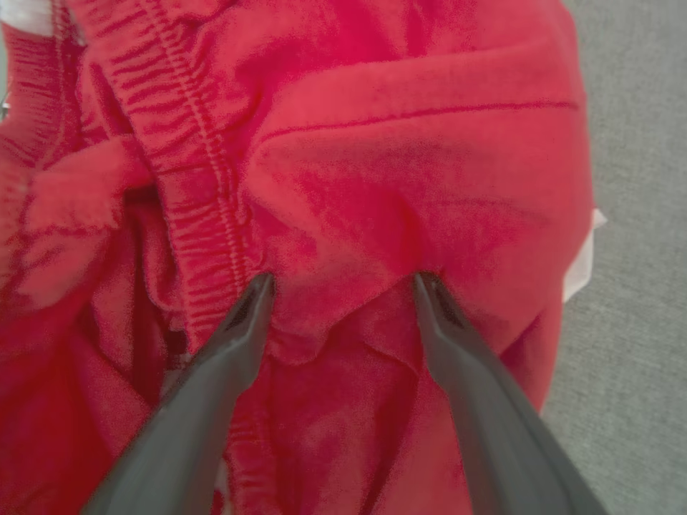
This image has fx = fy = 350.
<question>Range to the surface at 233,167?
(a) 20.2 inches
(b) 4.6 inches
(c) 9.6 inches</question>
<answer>(b)</answer>
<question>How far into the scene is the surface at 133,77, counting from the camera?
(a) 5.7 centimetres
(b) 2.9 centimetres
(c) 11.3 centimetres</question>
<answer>(c)</answer>
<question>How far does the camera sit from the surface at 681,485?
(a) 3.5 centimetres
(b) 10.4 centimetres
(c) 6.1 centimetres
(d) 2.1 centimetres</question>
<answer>(b)</answer>
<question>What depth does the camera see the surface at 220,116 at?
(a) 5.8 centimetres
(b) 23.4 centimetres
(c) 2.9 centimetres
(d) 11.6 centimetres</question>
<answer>(d)</answer>
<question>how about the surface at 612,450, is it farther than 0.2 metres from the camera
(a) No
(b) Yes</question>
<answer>(a)</answer>
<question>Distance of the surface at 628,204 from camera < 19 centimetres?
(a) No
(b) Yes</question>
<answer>(b)</answer>
